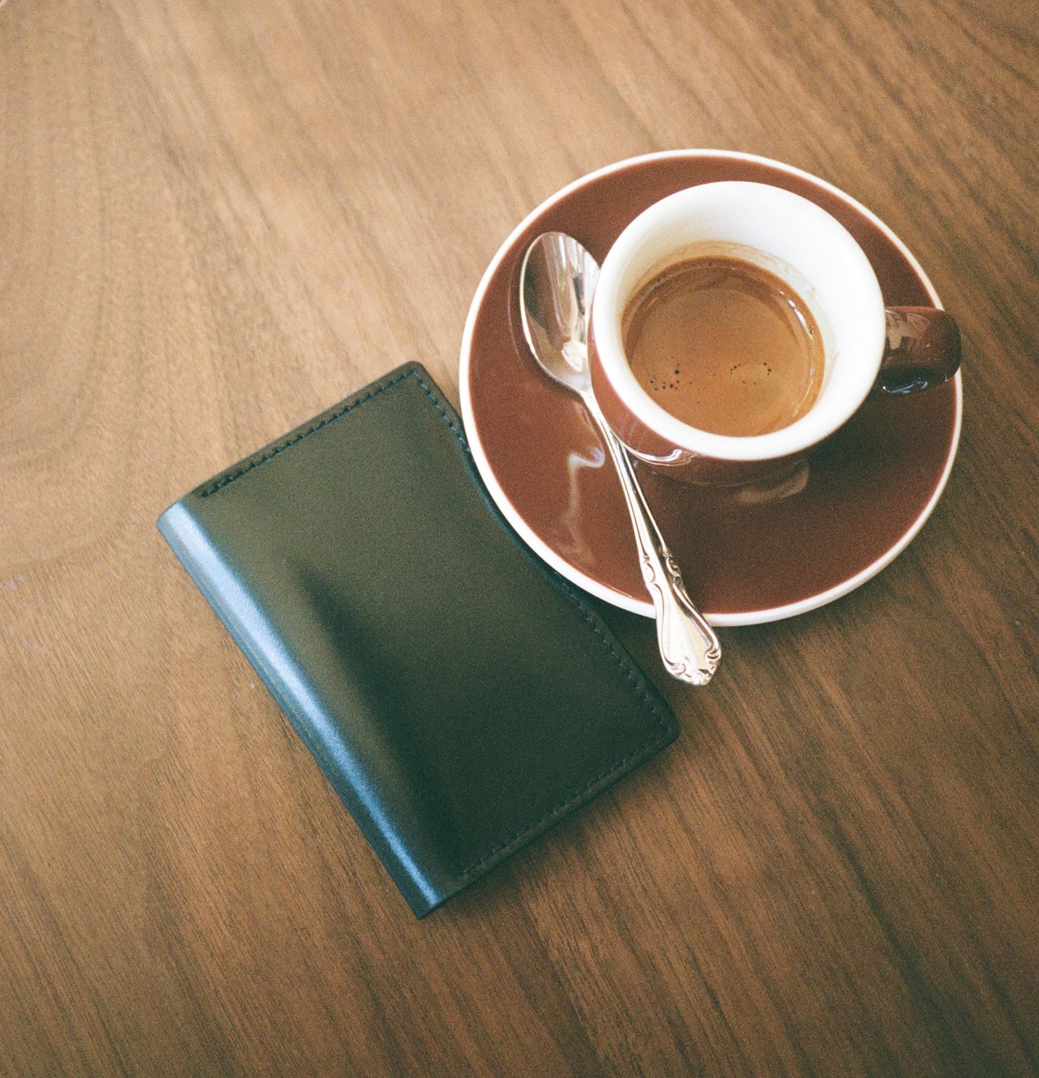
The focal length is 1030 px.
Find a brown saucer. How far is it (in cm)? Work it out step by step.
Position in the image: (697, 521)
Opposite edges: (469, 318), (913, 534)
Size in the image = √((913 - 469)² + (534 - 318)²) = 494 px
Physical size ≈ 11.5 cm
Depth = focal length · physical size / size in the image = 1030 · 11.5 / 494 = 24.0 cm
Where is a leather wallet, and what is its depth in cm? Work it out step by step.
Position in the image: (417, 635)
Opposite edges: (275, 445), (555, 821)
Size in the image = √((555 - 275)² + (821 - 445)²) = 469 px
Physical size ≈ 11.1 cm
Depth = focal length · physical size / size in the image = 1030 · 11.1 / 469 = 24.4 cm
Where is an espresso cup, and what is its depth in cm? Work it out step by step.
Position in the image: (810, 275)
Opposite edges: (593, 323), (958, 333)
Size in the image = √((958 - 593)² + (333 - 323)²) = 365 px
Physical size ≈ 7.7 cm
Depth = focal length · physical size / size in the image = 1030 · 7.7 / 365 = 21.7 cm
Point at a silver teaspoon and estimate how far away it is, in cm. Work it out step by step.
Position in the image: (572, 368)
Opposite edges: (536, 242), (701, 681)
Size in the image = √((701 - 536)² + (681 - 242)²) = 469 px
Physical size ≈ 11.1 cm
Depth = focal length · physical size / size in the image = 1030 · 11.1 / 469 = 24.4 cm
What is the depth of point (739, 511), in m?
0.242
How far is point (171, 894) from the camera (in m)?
0.249
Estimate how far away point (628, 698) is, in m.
0.245
